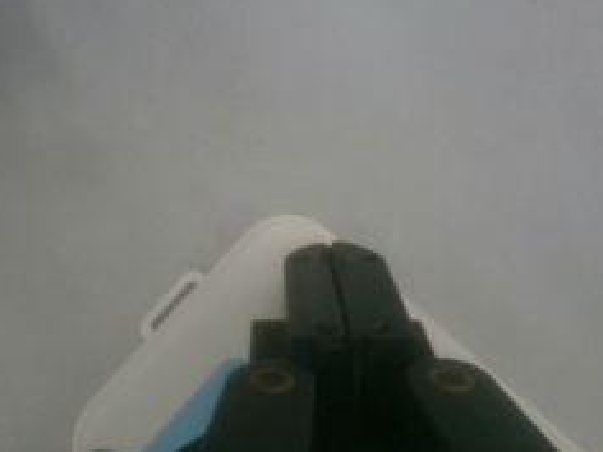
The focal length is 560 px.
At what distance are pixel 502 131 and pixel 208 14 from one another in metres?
0.087

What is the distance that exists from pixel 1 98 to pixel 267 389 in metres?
0.127

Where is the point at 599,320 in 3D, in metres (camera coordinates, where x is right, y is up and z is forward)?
(0.075, -0.024, 0.141)

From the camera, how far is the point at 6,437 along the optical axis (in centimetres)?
13.3

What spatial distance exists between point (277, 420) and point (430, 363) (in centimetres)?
2.4

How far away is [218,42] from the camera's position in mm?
156

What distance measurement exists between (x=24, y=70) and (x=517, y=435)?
0.153 meters

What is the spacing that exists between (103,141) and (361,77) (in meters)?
0.072

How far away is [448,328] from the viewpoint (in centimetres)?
14.0

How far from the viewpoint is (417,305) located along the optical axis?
0.459ft

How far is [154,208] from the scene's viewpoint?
146mm

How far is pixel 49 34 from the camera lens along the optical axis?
0.156 meters

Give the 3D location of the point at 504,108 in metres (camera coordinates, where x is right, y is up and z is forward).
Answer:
(0.054, 0.031, 0.152)

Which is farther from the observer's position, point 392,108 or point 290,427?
point 392,108

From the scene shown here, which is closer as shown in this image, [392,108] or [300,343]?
[300,343]

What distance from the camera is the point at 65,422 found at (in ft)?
0.439

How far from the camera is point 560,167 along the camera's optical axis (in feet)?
0.489

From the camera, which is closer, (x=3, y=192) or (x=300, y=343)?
(x=300, y=343)

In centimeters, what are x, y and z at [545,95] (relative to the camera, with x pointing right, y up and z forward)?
(6.5, 3.5, 15.3)

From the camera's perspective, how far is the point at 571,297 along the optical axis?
0.142 m

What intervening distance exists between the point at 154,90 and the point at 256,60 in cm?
2.9
